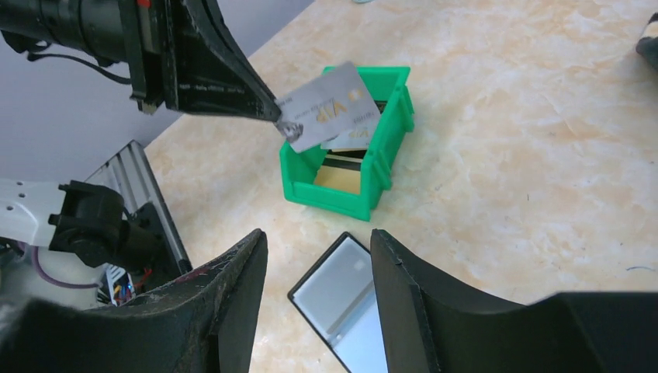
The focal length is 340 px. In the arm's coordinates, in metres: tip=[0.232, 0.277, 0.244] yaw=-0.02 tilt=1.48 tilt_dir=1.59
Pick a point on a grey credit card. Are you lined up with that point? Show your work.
Grey credit card: pixel (330, 106)
Where the gripper would land, going straight down: (409, 334)
Error right in the picture ≈ -0.015 m
Error up in the picture ≈ 0.143 m
Picture right, in the arm's axes = (cos(yaw), sin(yaw)) = (cos(-0.02), sin(-0.02)) = (1.000, -0.020)
Picture up, in the arm's axes = (-sin(yaw), cos(yaw)) = (0.020, 1.000)
Move = error right × picture right + error up × picture up = -0.015 × (1.000, -0.020) + 0.143 × (0.020, 1.000) = (-0.012, 0.143) m
Goal = tip + move = (0.232, 0.277) + (-0.012, 0.143) = (0.220, 0.420) m
Length of the move = √((-0.012)² + 0.143²) = 0.144 m
Lined up (within 0.02 m)? 0.144 ≥ 0.02, so no
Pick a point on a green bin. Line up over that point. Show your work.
Green bin: pixel (385, 79)
Where the gripper would land, going straight down: (409, 334)
Error right in the picture ≈ 0.022 m, after correcting for the viewing angle (in raw pixels, the point is left of the landing spot)
Error up in the picture ≈ 0.276 m
Picture right, in the arm's axes = (cos(yaw), sin(yaw)) = (cos(-0.02), sin(-0.02)) = (1.000, -0.020)
Picture up, in the arm's axes = (-sin(yaw), cos(yaw)) = (0.020, 1.000)
Move = error right × picture right + error up × picture up = 0.022 × (1.000, -0.020) + 0.276 × (0.020, 1.000) = (0.028, 0.276) m
Goal = tip + move = (0.232, 0.277) + (0.028, 0.276) = (0.260, 0.553) m
Length of the move = √(0.028² + 0.276²) = 0.277 m
Lined up already (within 0.02 m)? 0.277 ≥ 0.02, so no
